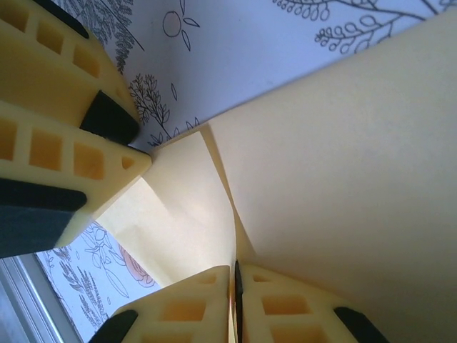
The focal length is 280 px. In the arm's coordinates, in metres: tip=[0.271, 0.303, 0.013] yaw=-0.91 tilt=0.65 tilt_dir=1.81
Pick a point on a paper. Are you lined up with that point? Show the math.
Paper: at (343, 157)
Where the gripper would land if lowered vertically: (238, 274)
Gap right in the picture ≈ 0.033 m
Gap up in the picture ≈ 0.043 m
Picture right, in the arm's axes = (cos(yaw), sin(yaw)) = (cos(-0.91), sin(-0.91)) = (0.614, -0.790)
Picture up, in the arm's axes = (-sin(yaw), cos(yaw)) = (0.790, 0.614)
Move = gap right * picture right + gap up * picture up = 0.033 * (0.614, -0.790) + 0.043 * (0.790, 0.614) = (0.054, 0.000) m
Target = tip + move = (0.271, 0.303) + (0.054, 0.000) = (0.325, 0.303) m
Distance to move = sqrt(0.054^2 + 0.000^2) = 0.054 m
Lined up (within 0.02 m)? 0.054 >= 0.02, so no
